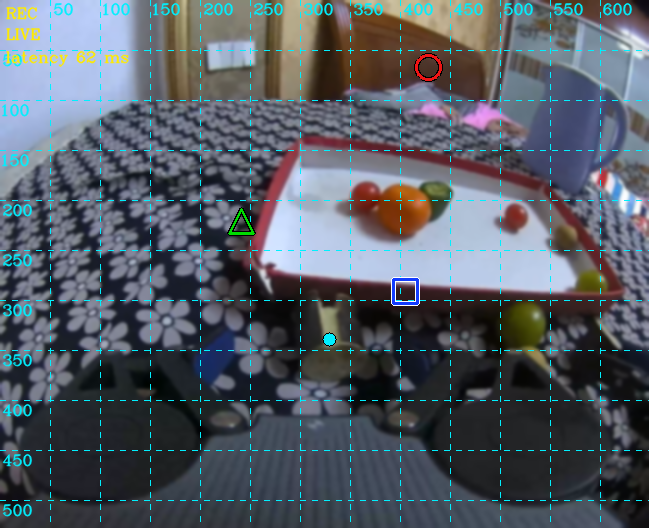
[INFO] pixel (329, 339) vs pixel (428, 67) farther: Pixel (428, 67)
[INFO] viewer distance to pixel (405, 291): 0.16 metres
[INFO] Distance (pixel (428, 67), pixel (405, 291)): 1.74 metres
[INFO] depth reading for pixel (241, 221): 0.24 metres
